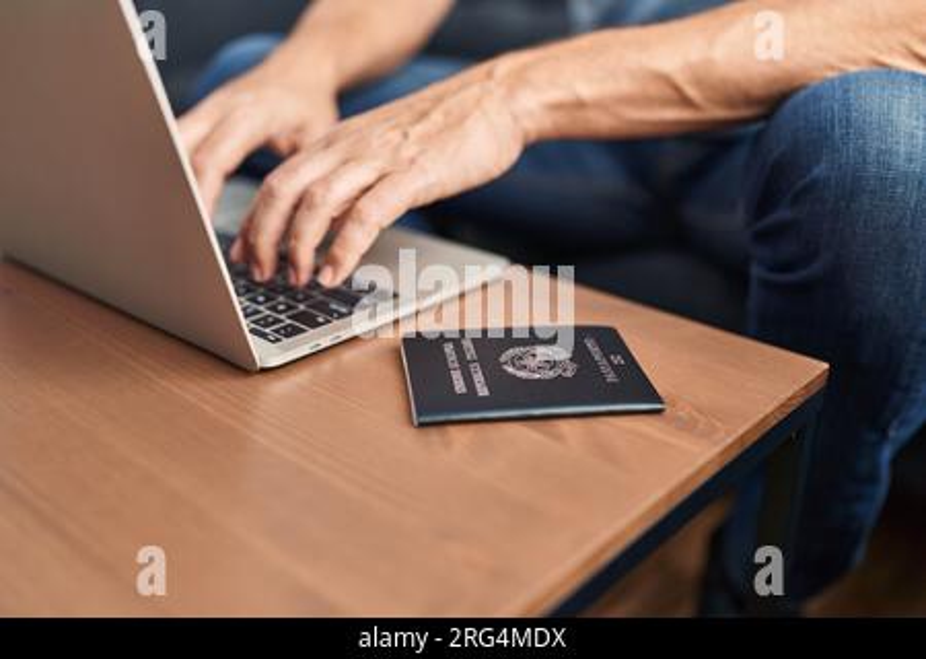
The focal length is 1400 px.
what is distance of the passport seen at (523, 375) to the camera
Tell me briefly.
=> Approximately 68.3 cm.
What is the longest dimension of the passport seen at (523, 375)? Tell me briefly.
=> close to 11.7 cm
